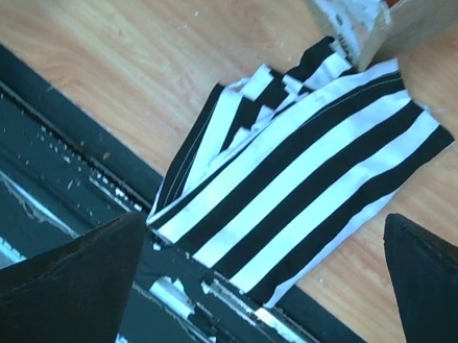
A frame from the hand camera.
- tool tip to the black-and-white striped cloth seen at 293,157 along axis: 15.9 centimetres.
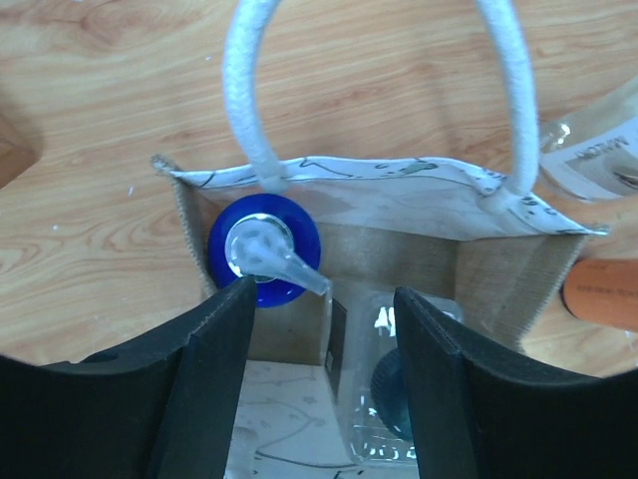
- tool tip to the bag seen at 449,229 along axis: 12.0 centimetres.
